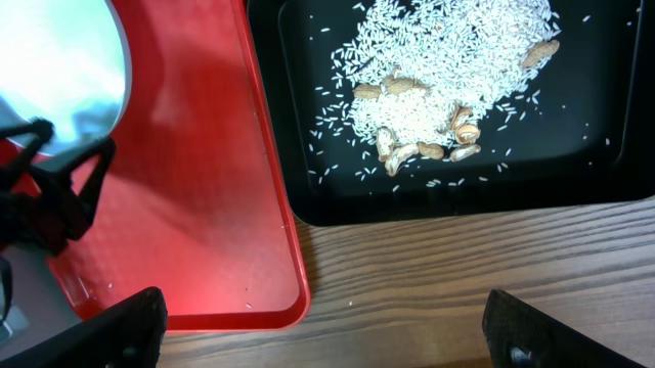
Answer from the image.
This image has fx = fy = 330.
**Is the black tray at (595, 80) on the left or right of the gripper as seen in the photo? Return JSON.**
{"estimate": "right"}

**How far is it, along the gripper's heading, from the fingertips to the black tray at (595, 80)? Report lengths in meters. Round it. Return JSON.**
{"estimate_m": 0.18}

